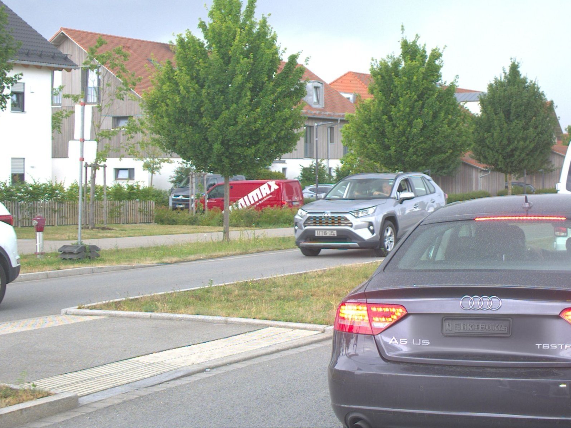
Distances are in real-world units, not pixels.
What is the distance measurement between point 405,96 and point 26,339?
1297 inches

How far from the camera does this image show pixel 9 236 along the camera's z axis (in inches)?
572

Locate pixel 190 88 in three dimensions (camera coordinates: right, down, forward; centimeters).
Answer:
(-261, -341, 3352)

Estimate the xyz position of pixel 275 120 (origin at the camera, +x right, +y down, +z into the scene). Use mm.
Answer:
(-271, -2465, 32470)

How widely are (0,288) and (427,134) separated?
29.6 meters

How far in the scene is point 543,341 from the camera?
209 inches

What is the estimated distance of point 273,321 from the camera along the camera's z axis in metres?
12.5

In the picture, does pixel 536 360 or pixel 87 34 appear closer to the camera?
pixel 536 360

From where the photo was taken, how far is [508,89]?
54.9 metres

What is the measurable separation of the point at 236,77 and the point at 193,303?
18501 millimetres

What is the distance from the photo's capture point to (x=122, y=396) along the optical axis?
875 cm

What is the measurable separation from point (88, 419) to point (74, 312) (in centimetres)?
581

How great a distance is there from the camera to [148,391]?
906cm

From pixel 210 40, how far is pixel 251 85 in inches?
70.9

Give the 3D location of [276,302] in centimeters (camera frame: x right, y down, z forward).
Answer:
(-11, 102, 1416)

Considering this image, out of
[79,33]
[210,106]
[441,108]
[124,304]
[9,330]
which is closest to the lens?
[9,330]

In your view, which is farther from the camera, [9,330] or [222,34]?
[222,34]

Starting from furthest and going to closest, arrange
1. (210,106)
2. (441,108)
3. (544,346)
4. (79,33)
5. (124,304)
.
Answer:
(79,33), (441,108), (210,106), (124,304), (544,346)

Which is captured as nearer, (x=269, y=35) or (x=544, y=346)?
(x=544, y=346)

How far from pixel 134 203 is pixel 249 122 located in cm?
1561

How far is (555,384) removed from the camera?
5404 mm

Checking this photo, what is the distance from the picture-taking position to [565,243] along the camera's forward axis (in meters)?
5.51

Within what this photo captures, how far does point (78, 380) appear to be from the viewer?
30.9 ft
